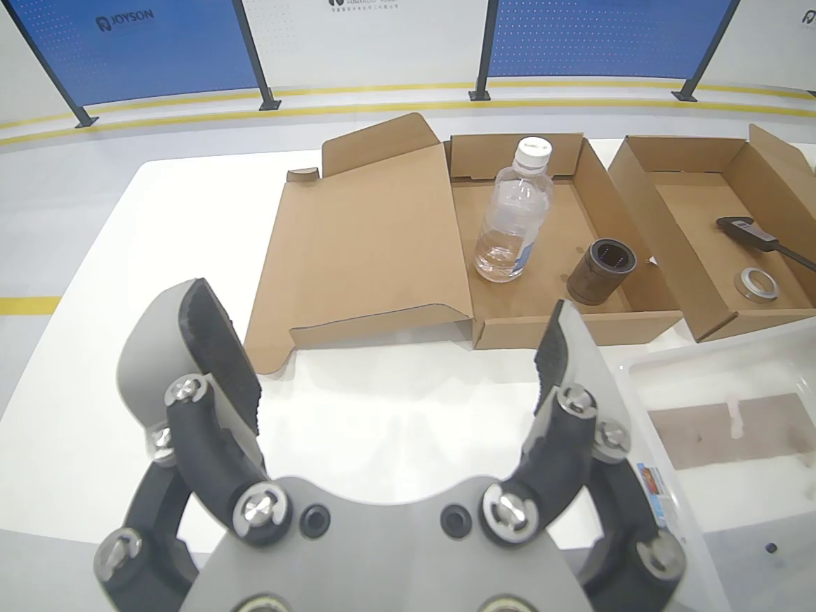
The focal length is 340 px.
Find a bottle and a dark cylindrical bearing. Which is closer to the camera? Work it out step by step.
Bottle: at (521, 198), depth ≈ 32.5 cm
Dark cylindrical bearing: at (608, 260), depth ≈ 38.4 cm
Depths: 32.5 < 38.4
Closer to the camera: bottle
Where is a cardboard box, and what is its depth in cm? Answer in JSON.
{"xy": [674, 185], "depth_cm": 52.5}
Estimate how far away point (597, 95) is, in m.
2.180
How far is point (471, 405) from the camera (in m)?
0.356
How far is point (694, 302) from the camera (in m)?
0.375
